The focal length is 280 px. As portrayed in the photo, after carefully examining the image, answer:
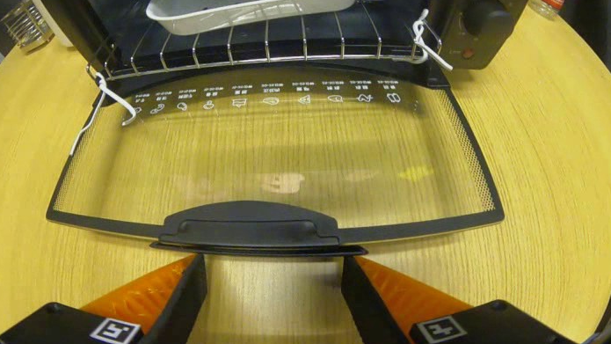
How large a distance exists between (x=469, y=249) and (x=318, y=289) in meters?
0.096

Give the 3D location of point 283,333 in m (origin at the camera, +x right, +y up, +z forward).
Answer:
(-0.009, -0.099, 0.127)

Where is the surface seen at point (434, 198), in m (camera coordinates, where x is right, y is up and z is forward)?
(0.079, -0.020, 0.161)

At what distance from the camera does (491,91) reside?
20.2 centimetres

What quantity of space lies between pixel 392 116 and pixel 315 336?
163 millimetres

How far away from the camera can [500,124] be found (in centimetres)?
18.7

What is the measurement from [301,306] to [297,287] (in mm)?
13

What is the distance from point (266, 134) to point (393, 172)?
83 millimetres

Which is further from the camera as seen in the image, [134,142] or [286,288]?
[134,142]

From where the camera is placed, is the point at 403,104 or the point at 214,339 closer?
the point at 214,339

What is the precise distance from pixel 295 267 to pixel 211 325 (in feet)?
0.200

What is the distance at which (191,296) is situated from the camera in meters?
0.112

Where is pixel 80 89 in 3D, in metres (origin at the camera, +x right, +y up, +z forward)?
(-0.207, 0.082, 0.189)

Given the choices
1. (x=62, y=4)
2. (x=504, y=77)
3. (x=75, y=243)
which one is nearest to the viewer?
(x=62, y=4)

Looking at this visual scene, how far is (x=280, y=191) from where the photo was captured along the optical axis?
0.521 feet

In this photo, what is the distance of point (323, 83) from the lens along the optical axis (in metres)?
0.192

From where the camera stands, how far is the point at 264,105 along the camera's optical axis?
0.599 feet

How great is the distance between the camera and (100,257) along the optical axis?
133mm

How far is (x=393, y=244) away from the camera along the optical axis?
149mm

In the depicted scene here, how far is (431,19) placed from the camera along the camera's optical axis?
0.494 feet

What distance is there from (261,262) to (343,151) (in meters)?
0.088

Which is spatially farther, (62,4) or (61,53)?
(61,53)

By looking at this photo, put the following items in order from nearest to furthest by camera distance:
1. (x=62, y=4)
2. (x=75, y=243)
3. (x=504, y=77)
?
(x=62, y=4), (x=75, y=243), (x=504, y=77)
